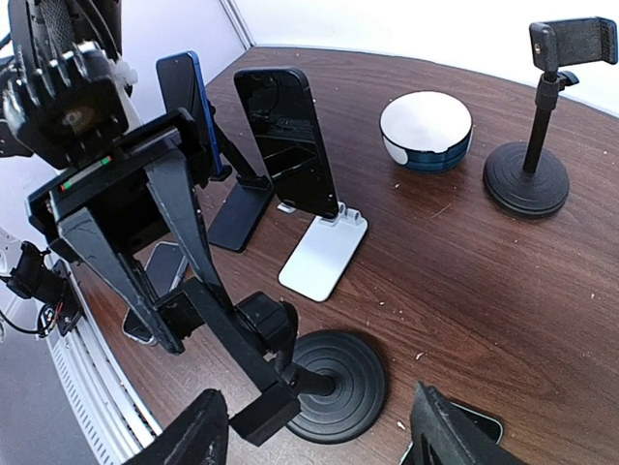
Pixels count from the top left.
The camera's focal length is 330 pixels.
### How far back from the lens is pixel (309, 415)?
about 27.5 centimeters

### From where the camera sits, does pixel (360, 268) lie nearer than pixel (221, 79)?
yep

### Looking at this photo, what's the depth of pixel (507, 237)?
about 31.5 centimeters

### How far from the camera would you say pixel (40, 108) is?
about 6.6 centimeters

### Where along the depth axis is pixel (84, 188), counting from the camera?
about 12.5 centimeters

### Give me the depth of pixel (451, 383).
about 26.2 centimeters

